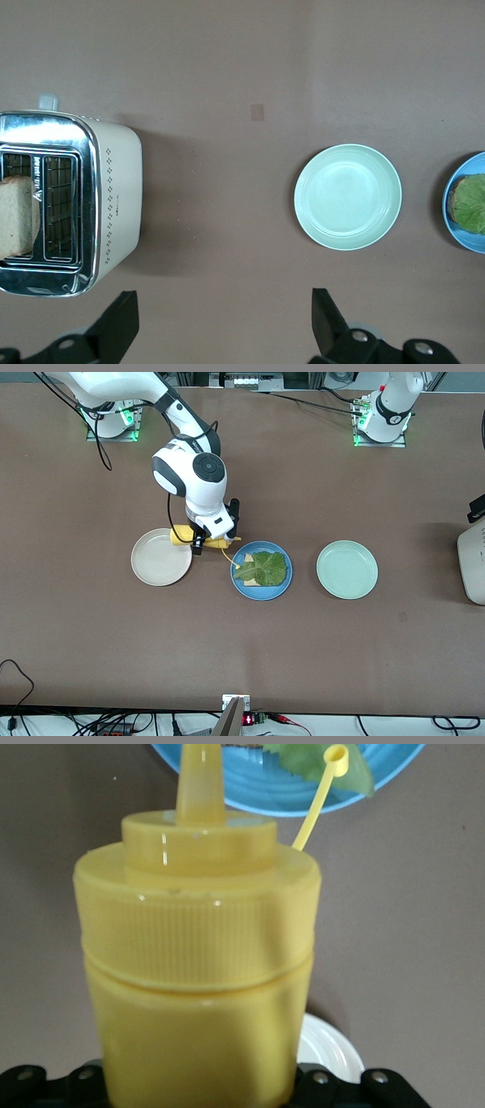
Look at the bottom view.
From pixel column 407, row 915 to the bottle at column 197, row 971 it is 24.2 cm.
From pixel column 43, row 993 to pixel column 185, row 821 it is 21.7 cm.
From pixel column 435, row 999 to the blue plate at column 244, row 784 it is 24.2 cm.
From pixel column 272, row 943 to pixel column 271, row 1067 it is 3.2 cm.
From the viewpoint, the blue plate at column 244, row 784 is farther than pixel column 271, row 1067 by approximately 11.8 cm.
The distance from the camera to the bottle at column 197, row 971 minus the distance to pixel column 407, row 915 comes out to -19.9 cm.
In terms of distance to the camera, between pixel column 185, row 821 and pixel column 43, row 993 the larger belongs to pixel column 43, row 993.
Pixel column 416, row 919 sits 27.0 cm from the camera.
